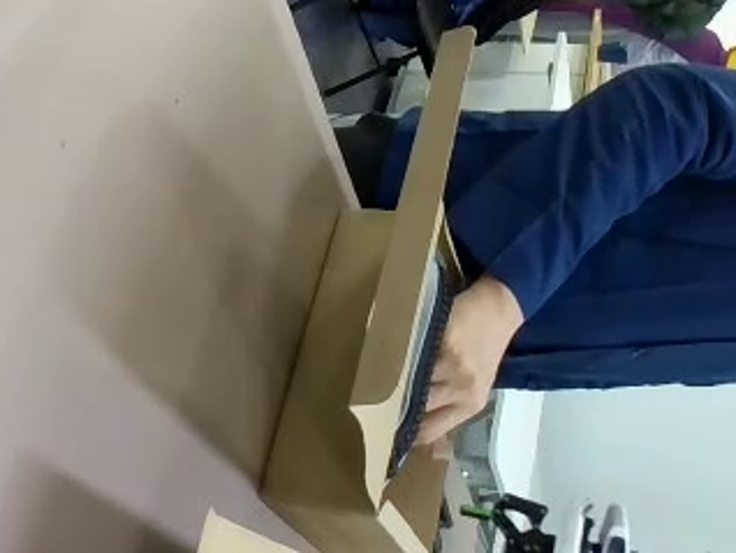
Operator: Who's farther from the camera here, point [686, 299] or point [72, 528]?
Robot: point [686, 299]
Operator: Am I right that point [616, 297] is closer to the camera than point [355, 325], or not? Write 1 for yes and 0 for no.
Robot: 0
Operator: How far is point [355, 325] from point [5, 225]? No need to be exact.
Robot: 31 cm
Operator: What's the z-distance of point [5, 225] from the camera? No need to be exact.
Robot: 32 cm
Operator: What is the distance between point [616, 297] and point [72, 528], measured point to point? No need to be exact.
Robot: 64 cm
